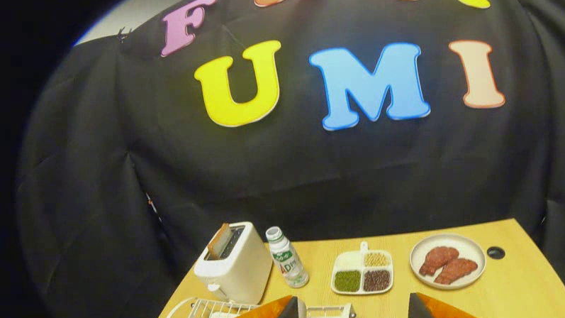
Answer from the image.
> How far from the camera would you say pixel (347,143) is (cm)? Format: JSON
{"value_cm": 71.1}
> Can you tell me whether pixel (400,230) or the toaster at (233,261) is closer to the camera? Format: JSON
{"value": "toaster at (233,261)"}
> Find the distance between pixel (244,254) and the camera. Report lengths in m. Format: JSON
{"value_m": 0.512}
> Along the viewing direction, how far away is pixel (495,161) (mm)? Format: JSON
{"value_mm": 563}
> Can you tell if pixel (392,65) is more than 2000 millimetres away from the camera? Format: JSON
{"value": false}
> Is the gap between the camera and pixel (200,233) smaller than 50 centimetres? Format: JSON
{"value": false}
